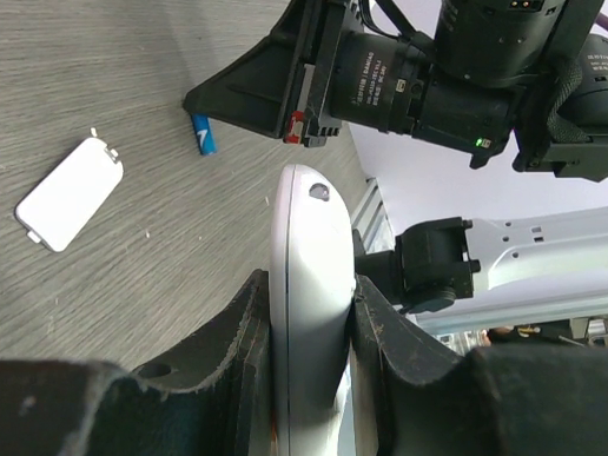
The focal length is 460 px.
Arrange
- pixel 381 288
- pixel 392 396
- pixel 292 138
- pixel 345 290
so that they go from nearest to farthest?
pixel 392 396, pixel 345 290, pixel 292 138, pixel 381 288

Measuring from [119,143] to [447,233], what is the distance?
32.6 centimetres

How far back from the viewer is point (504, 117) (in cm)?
25.8

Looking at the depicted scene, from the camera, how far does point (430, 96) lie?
265 millimetres

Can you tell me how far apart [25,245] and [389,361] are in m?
0.18

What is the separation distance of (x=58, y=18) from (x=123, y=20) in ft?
0.17

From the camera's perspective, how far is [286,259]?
9.9 centimetres

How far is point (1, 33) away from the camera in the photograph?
0.685 feet

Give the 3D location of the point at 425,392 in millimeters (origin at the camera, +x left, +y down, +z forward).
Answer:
(-12, 16, 43)

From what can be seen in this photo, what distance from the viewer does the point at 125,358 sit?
9.26 inches

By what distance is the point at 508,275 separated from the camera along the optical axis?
439mm

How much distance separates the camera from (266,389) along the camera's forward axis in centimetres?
10.2

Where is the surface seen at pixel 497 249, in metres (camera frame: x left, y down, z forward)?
(-0.188, 0.021, 0.439)

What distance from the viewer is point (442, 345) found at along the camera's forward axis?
0.286 ft

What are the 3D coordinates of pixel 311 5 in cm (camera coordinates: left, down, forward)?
(-0.5, -12.9, 26.6)

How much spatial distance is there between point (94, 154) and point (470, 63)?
0.639ft

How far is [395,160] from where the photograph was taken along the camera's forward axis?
761 mm

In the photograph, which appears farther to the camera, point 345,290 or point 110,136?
point 110,136

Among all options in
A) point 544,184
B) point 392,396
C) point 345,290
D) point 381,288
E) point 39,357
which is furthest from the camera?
point 544,184

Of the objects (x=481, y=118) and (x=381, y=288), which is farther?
(x=381, y=288)

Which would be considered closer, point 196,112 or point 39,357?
point 39,357

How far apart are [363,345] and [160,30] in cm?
29.7

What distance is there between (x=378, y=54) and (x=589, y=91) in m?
0.12
